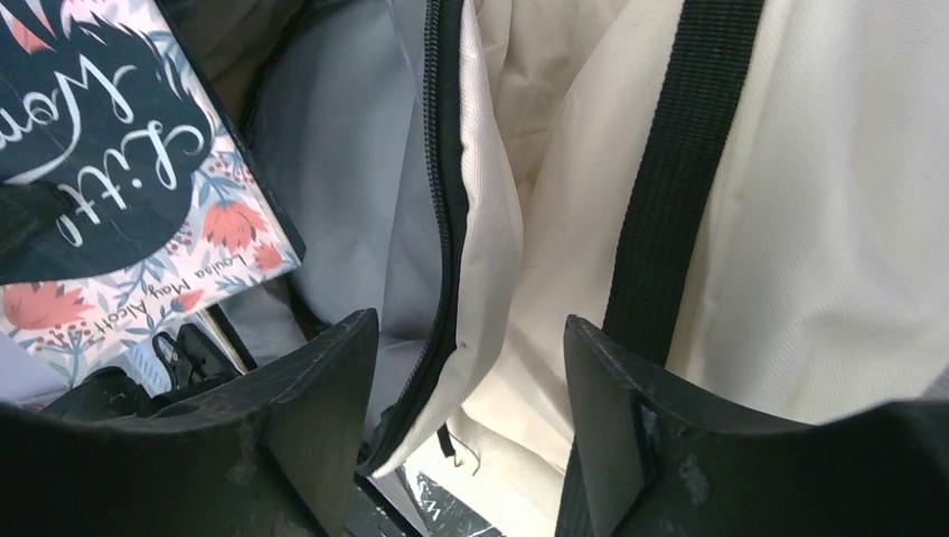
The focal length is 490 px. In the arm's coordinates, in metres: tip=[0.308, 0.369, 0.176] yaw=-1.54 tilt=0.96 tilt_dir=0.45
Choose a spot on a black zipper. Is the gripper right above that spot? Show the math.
Black zipper: at (437, 28)
Spot straight below the gripper: (467, 324)
Error right in the picture: about 0.004 m
Error up in the picture: about 0.081 m
Picture right, in the arm's axes = (cos(yaw), sin(yaw)) = (cos(-1.54), sin(-1.54)) = (0.031, -1.000)
Picture up, in the arm's axes = (-sin(yaw), cos(yaw)) = (1.000, 0.031)
Move = error right * picture right + error up * picture up = 0.004 * (0.031, -1.000) + 0.081 * (1.000, 0.031) = (0.081, -0.001) m
Goal = tip + move = (0.308, 0.369) + (0.081, -0.001) = (0.389, 0.368) m
Distance to move = sqrt(0.081^2 + (-0.001)^2) = 0.081 m
Lined up (within 0.02 m)? 0.081 >= 0.02, so no
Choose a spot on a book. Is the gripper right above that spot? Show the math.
Book: at (172, 234)
Spot straight below the gripper: (467, 324)
Error right in the picture: about -0.162 m
Error up in the picture: about 0.031 m
Picture right, in the arm's axes = (cos(yaw), sin(yaw)) = (cos(-1.54), sin(-1.54)) = (0.031, -1.000)
Picture up, in the arm's axes = (-sin(yaw), cos(yaw)) = (1.000, 0.031)
Move = error right * picture right + error up * picture up = -0.162 * (0.031, -1.000) + 0.031 * (1.000, 0.031) = (0.026, 0.163) m
Goal = tip + move = (0.308, 0.369) + (0.026, 0.163) = (0.334, 0.532) m
Distance to move = sqrt(0.026^2 + 0.163^2) = 0.165 m
Lined up (within 0.02 m)? 0.165 >= 0.02, so no
